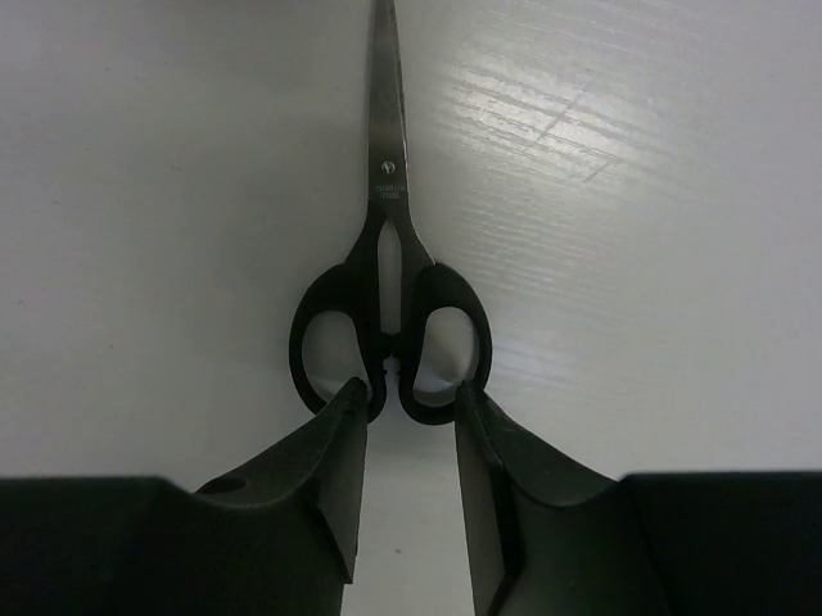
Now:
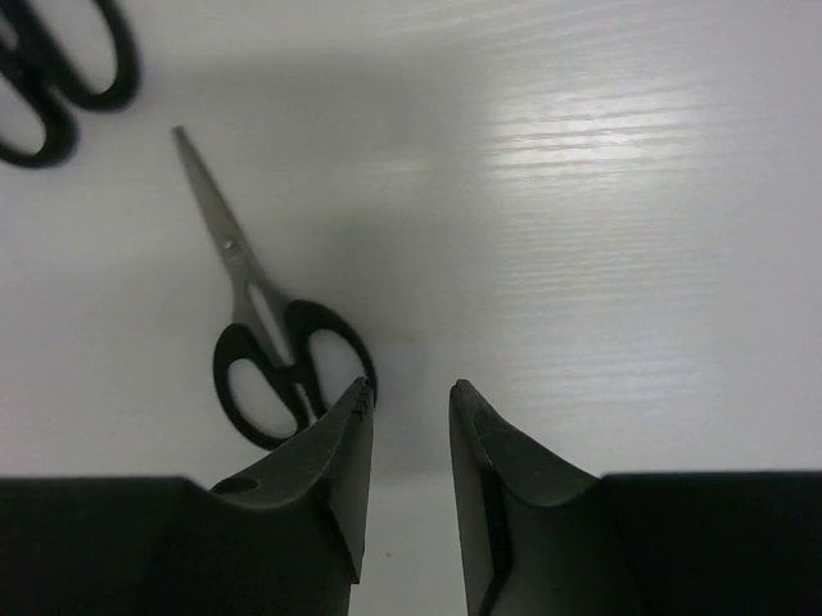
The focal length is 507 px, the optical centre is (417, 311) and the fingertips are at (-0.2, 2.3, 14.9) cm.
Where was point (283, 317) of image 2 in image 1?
[413, 280]
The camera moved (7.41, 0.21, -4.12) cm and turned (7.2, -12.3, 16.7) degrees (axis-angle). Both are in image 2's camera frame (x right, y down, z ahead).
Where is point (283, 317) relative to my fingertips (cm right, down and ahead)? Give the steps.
In image 1: (413, 280)
Lens distortion: small
With the camera's turn undone = (413, 280) rotated by (-7.2, 12.3, -16.7) degrees = (522, 330)
Disparity in x = 522 - 283 = 239 px
Pixels from centre = 522 - 417 = 105 px
Depth = (focal length * move right - pixels from centre * move ahead) / disparity = (507 * 7.41 - 105 * (-4.12)) / 239 = (3756.87 - (-432.6)) / 239 = 4189.47 / 239 = 17.5 cm
Right of the camera = (x - centre x) * depth / focal length = (283 - 417) * 17.5 / 507 = -4.6 cm
Down from the camera = (y - centre y) * depth / focal length = (317 - 311) * 17.5 / 507 = 0.2 cm
From the fingertips = (right, down, depth) - fingertips = (-4.6, 0.2, 17.5) - (-0.2, 2.3, 14.9) = (-4.4, -2.1, 2.6) cm
Between the fingers? no
